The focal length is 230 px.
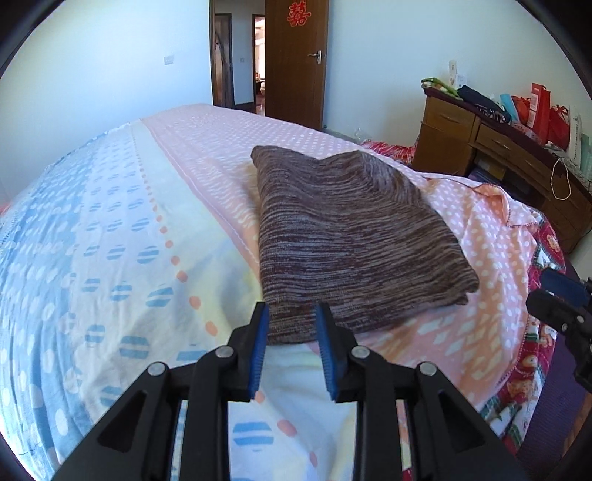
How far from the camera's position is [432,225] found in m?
0.220

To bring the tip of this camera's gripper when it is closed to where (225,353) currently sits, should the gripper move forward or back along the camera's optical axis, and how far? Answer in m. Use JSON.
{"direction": "back", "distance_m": 0.056}

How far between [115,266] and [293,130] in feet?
1.849

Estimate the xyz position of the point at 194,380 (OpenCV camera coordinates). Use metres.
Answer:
(-0.031, 0.042, 0.060)

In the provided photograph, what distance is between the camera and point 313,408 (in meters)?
0.151

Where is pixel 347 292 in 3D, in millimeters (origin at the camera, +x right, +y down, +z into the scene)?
(52, 36, 197)

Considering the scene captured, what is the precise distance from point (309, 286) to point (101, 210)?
1.373 ft

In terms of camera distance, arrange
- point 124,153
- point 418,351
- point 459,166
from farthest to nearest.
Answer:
point 459,166 > point 124,153 > point 418,351

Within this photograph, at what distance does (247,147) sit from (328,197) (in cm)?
30.8

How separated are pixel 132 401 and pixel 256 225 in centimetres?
25.3

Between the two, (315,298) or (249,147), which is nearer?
(315,298)

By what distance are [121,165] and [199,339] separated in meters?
0.581

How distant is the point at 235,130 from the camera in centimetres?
59.1

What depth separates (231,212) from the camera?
0.307m

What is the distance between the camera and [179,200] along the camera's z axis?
1.095ft

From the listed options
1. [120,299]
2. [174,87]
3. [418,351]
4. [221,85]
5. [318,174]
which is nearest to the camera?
[418,351]

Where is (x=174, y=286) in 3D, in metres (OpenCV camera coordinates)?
(-0.123, 0.037, 0.219)

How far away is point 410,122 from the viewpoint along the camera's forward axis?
1.465m

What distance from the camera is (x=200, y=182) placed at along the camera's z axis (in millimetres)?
374

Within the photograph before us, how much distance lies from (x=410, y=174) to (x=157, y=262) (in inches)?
18.90

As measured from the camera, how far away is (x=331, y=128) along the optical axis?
7.064ft

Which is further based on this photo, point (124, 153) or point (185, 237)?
point (124, 153)

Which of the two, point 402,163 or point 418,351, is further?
point 402,163

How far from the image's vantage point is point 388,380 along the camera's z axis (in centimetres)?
6.1

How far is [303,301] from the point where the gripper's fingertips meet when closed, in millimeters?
64

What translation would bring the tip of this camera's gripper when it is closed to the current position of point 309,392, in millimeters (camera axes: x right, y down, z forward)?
(17, 80, 30)

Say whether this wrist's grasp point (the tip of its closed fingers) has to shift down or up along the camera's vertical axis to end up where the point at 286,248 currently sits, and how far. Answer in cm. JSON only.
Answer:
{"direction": "up", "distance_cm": 3.8}
